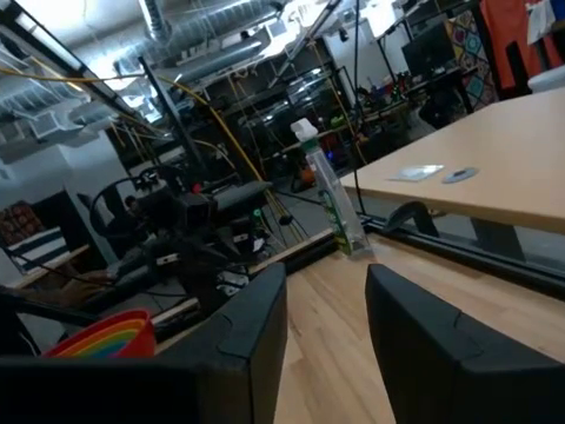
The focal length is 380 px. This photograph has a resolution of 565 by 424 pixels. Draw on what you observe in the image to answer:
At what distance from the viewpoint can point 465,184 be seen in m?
0.719

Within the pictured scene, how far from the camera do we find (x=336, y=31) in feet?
17.012

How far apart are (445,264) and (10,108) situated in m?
4.534

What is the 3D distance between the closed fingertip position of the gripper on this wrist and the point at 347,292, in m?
0.518

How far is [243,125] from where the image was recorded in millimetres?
5203

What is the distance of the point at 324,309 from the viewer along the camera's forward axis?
1.942ft

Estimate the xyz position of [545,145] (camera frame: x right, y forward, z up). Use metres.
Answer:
(0.512, 0.724, 0.129)

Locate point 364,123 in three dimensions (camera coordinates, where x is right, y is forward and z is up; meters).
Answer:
(0.955, 4.413, 1.035)

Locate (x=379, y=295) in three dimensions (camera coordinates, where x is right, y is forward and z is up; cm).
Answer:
(2.4, 9.3, -2.1)

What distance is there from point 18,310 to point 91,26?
3.634 meters

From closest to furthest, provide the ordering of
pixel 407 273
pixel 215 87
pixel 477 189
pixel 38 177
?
pixel 407 273, pixel 477 189, pixel 38 177, pixel 215 87

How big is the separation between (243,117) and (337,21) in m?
1.816

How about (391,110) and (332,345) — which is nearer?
(332,345)

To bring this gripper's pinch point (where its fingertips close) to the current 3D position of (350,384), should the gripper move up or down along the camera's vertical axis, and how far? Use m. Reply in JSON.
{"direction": "down", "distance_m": 0.165}

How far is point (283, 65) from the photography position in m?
5.389

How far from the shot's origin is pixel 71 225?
11.467 ft

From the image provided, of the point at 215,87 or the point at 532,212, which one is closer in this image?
the point at 532,212

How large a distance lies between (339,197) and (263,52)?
4.905 m

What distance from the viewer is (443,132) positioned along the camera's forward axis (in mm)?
1367

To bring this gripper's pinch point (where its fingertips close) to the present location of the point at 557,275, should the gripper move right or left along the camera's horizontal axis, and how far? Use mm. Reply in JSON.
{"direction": "right", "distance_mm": 280}

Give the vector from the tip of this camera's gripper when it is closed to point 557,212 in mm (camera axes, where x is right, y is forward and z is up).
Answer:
(329, 352, 18)

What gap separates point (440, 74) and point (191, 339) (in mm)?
4294

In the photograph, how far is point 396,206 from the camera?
2.624 feet

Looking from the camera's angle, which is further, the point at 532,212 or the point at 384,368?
the point at 532,212

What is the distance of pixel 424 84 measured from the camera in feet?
12.751

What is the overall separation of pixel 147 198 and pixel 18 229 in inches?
135.72

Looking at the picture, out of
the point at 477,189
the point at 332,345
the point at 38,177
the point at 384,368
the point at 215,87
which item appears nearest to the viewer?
the point at 384,368
